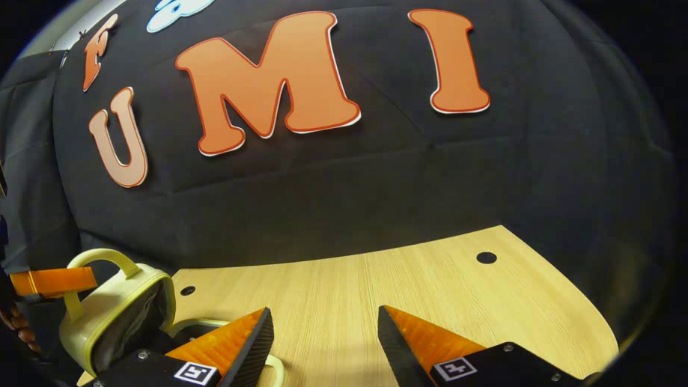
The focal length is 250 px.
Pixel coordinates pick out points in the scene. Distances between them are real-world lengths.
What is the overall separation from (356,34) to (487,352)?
0.554 meters

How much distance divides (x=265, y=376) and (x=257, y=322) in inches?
12.91

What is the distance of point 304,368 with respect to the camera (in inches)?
12.00

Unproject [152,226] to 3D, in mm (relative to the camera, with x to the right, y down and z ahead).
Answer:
(-563, 102, 539)

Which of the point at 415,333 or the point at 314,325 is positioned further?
the point at 314,325

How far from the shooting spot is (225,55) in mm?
389

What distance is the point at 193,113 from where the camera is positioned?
0.434 metres

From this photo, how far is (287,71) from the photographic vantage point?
0.414 metres

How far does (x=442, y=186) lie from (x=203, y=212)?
1.985 ft

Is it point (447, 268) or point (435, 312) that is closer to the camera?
point (435, 312)

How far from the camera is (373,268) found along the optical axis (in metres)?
0.572

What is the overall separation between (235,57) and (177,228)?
0.532 metres

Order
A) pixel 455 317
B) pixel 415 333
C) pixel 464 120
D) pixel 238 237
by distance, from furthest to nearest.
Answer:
pixel 238 237
pixel 464 120
pixel 455 317
pixel 415 333

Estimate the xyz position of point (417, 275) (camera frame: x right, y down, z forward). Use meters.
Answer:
(0.178, 0.214, 0.521)

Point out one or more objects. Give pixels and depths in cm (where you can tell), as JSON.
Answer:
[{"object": "wooden table", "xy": [406, 290], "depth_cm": 47.6}, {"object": "small pale green suitcase", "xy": [118, 309]}]

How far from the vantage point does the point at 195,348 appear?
76 millimetres

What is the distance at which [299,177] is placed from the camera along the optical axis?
517 millimetres

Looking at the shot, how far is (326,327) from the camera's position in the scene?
1.322 feet
